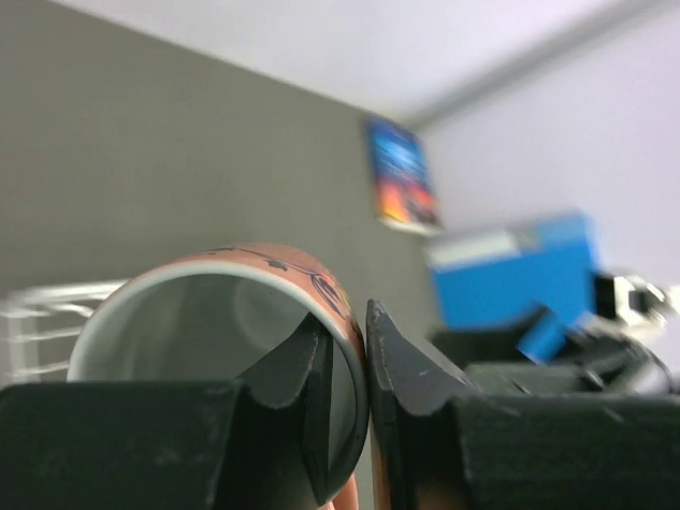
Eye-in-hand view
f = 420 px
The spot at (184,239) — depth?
Around 19.4 inches

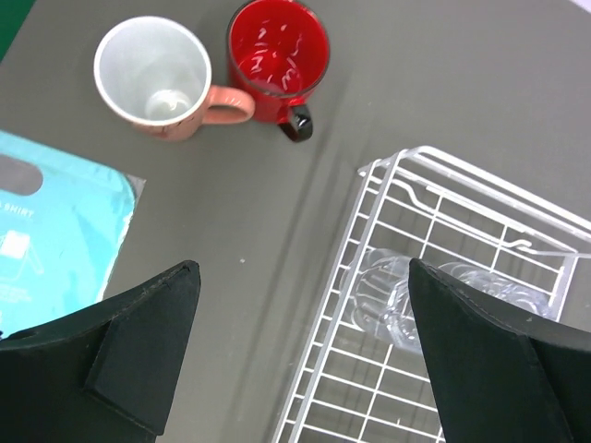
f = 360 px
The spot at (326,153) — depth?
Around 15.5 inches

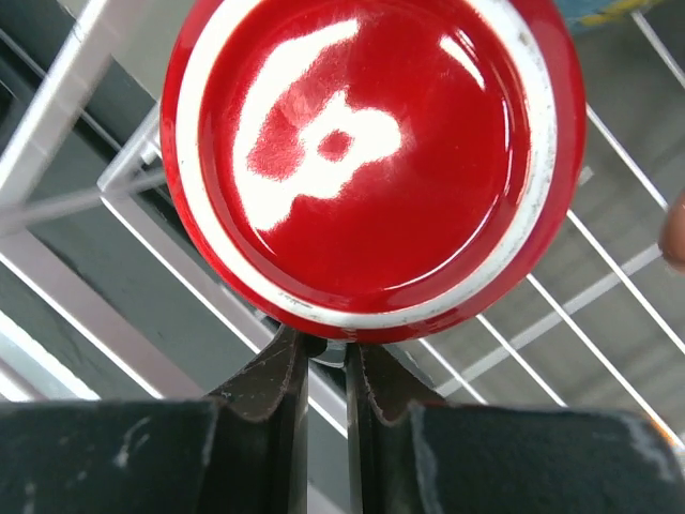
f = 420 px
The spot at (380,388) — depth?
Around 3.2 inches

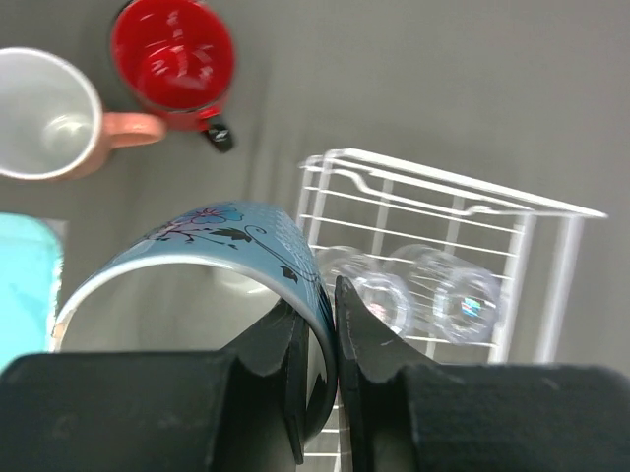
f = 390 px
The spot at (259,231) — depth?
Around 5.2 inches

